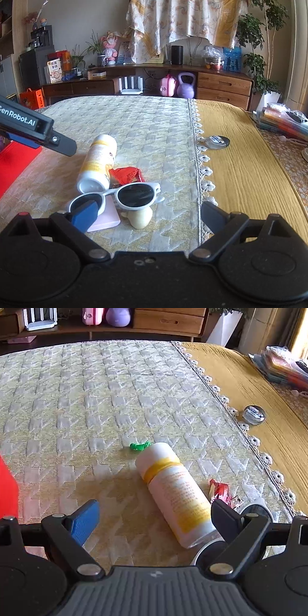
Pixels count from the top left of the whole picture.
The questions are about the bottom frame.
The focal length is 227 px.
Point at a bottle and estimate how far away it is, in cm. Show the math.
Pixel: (176, 493)
Edges: (157, 506), (196, 483)
Size in the image = sqrt((196 - 157)^2 + (506 - 483)^2) = 45 px
Real size: about 4.3 cm
Distance from the camera = focal length * real size / size in the image = 227 * 4.3 / 45 = 21.7 cm
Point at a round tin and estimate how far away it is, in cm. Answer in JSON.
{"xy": [254, 414], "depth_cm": 35.3}
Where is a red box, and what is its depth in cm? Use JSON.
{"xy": [3, 486], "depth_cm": 18.0}
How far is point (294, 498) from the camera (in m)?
0.266
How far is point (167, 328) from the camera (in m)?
1.435
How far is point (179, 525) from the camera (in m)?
0.192
